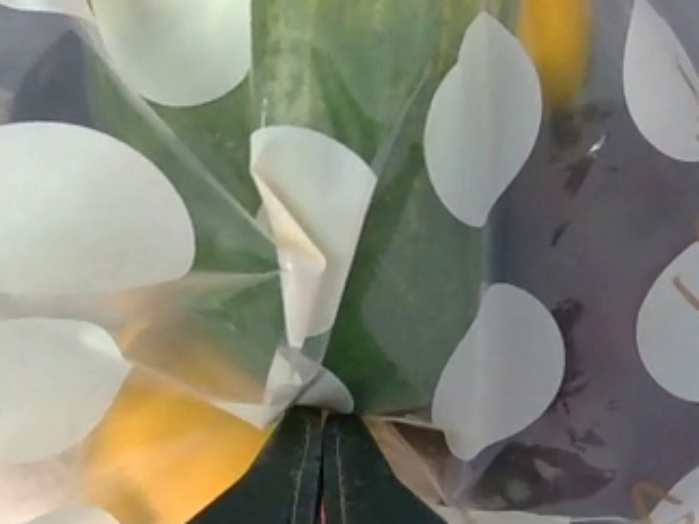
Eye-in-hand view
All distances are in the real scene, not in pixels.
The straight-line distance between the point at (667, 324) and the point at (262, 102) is 8.0 centimetres.
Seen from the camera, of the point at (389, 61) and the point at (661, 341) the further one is the point at (661, 341).
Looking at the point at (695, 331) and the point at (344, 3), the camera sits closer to the point at (344, 3).
